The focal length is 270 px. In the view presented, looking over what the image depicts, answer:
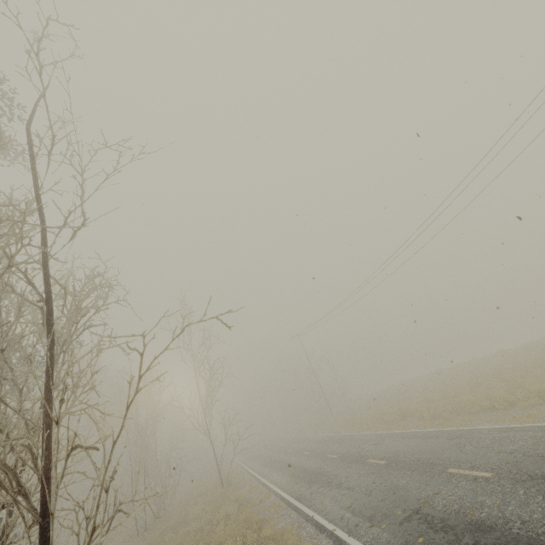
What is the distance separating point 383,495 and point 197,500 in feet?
56.6

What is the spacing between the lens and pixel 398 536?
252 inches

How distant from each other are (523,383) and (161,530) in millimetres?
21341

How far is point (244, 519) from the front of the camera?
11.2 metres

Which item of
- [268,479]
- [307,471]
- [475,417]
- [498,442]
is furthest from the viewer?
[268,479]

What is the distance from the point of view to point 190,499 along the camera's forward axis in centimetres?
2161

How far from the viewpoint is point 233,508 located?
1391 centimetres

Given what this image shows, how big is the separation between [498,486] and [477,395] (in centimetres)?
1263

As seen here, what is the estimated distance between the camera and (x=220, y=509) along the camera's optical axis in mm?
14148

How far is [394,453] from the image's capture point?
1185 cm

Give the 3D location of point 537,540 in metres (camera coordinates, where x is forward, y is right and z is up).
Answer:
(4.64, 4.52, -4.56)

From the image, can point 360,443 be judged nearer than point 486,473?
No

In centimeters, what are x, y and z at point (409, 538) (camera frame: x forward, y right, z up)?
(616, 309, -602)

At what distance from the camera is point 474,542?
5.22 m

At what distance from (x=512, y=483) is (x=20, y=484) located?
9.38 meters

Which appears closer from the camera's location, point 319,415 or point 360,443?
point 360,443

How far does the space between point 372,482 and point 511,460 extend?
455cm

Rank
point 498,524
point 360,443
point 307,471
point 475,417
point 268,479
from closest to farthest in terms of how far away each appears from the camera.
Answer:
1. point 498,524
2. point 475,417
3. point 307,471
4. point 360,443
5. point 268,479

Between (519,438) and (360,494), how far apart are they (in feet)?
17.6

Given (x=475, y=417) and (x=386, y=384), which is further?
(x=386, y=384)
